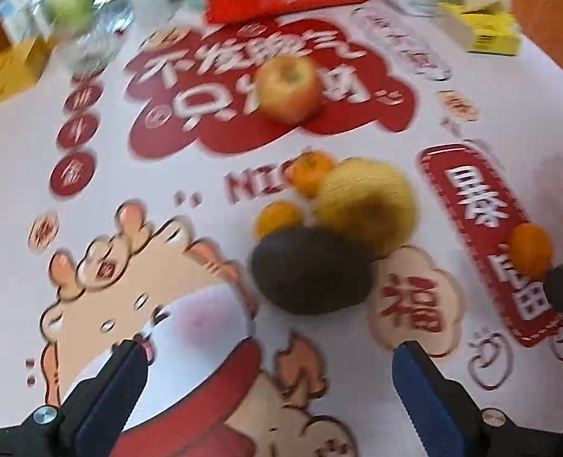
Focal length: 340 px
Relative to the camera, the dark avocado located at (x=311, y=270) sits at a depth of 20 cm.
Comparing the red apple located at (x=288, y=88) and the lone orange located at (x=531, y=250), the more distant object is the red apple.
From the viewpoint of this photo, pixel (x=66, y=450) is 5 cm away.
The camera depth at the yellow pear located at (x=366, y=203) is 21 cm.
Measured point to point, the red apple located at (x=288, y=88) and the yellow pear located at (x=366, y=203) are 14 cm apart.
Of pixel (x=432, y=81) and pixel (x=462, y=372), the one nearer the lens is pixel (x=462, y=372).
The camera depth at pixel (x=311, y=396) is 20 cm.
